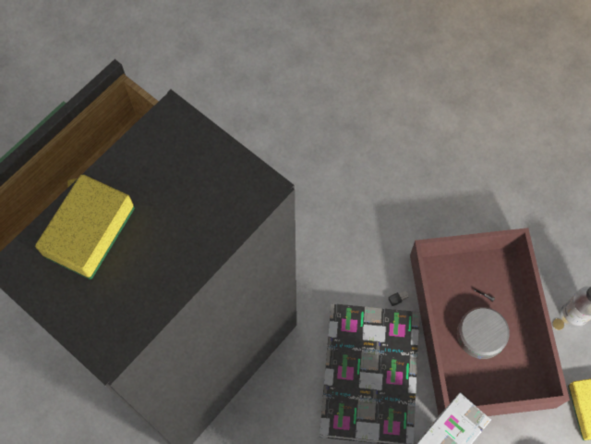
I'm curious how long the sponge at <85, 227> is. Reply in plain English.
About 0.3 ft, I think.

Teleop here, how wide is the can at <483, 332> so I can set the jaws? Reply in plain English.
About 0.3 ft across.

How wide is the sponge at <85, 227>, so I know how far to open the claw? Reply in plain English.
Roughly 0.2 ft.

need distance the can at <483, 332> to the sponge at <85, 227>
Reply in plain English.
Approximately 2.6 ft.

